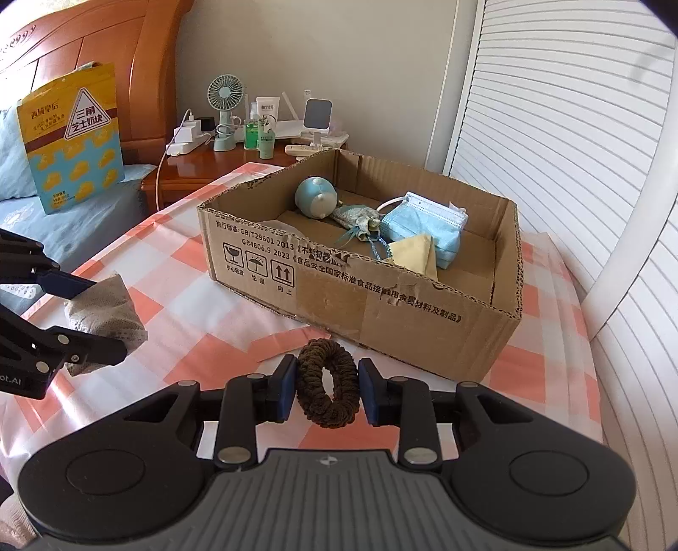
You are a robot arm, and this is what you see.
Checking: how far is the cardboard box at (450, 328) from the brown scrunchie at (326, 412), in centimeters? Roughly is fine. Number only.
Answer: 11
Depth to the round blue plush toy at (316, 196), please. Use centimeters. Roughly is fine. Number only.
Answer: 33
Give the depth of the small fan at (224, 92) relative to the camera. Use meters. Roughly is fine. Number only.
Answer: 0.67
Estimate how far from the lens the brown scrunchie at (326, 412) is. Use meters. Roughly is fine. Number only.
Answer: 0.13
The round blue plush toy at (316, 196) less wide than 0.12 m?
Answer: Yes.
